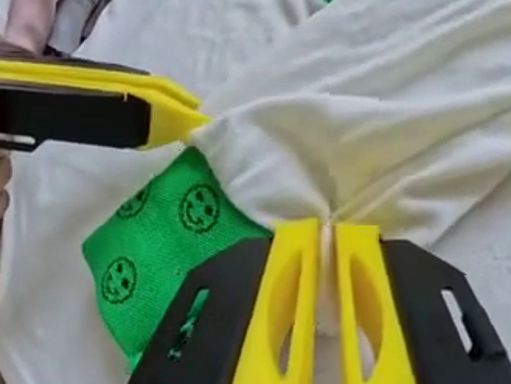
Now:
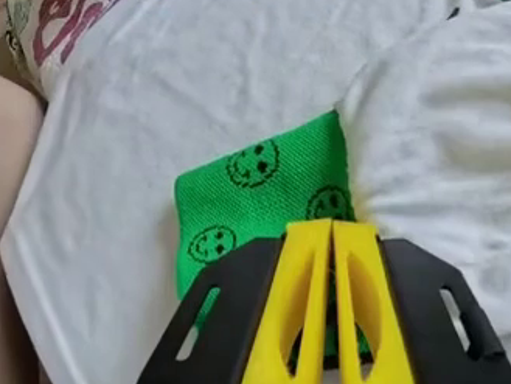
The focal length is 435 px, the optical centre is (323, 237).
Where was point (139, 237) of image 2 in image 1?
[86, 311]
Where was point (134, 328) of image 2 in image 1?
out of view
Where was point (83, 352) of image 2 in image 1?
out of view
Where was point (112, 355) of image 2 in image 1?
out of view
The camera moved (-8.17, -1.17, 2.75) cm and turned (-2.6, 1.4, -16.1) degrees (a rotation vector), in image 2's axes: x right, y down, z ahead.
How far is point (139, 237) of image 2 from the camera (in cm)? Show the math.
In image 1: (86, 311)
Lens distortion: too large to triangulate
Estimated depth: about 31.0 cm
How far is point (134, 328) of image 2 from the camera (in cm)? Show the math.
In image 1: out of view, so can't triangulate
Estimated depth: about 28.5 cm
